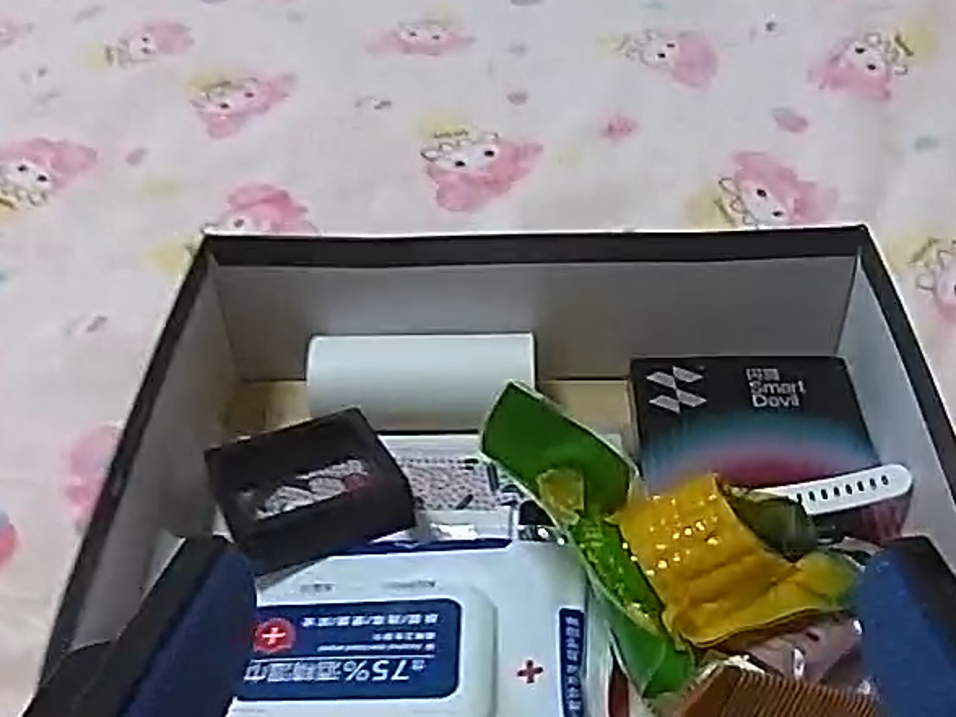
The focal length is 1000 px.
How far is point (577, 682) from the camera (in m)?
0.30
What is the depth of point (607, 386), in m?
0.47
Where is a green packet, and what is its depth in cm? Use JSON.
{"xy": [529, 434], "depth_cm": 33.6}
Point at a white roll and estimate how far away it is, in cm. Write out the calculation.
Pixel: (410, 384)
Endpoints: (308, 384), (534, 382)
Apparent size = √((534 − 308)² + (384 − 382)²) = 226 px
Real size ≈ 9.9 cm
Depth = focal length × real size ÷ apparent size = 1000 × 9.9 ÷ 226 = 43.8 cm
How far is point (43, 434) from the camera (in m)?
0.45
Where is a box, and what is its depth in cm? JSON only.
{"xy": [600, 303], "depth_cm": 44.8}
